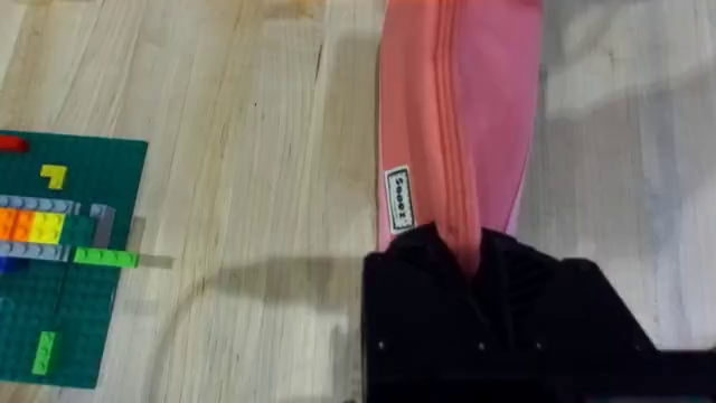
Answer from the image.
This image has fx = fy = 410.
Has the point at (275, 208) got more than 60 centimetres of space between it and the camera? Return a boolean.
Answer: False
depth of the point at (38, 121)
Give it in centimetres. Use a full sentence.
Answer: In camera coordinates, the point at (38, 121) has a depth of 29.0 centimetres.
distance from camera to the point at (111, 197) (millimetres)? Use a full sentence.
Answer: From the lens, the point at (111, 197) is about 274 millimetres away.
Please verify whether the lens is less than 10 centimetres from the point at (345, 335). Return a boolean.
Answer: False
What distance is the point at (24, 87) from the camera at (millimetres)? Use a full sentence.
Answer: The depth of the point at (24, 87) is 297 millimetres.
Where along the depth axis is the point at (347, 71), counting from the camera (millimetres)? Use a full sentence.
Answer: Along the camera's viewing axis, the point at (347, 71) is 295 millimetres out.
